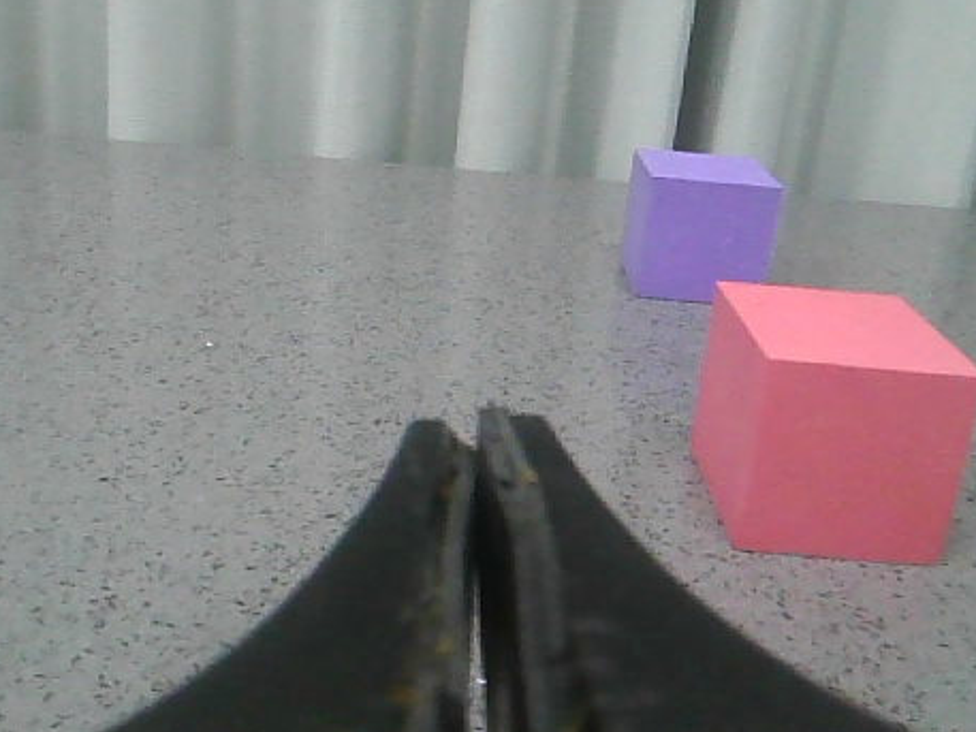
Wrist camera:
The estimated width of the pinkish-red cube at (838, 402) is 84 mm.
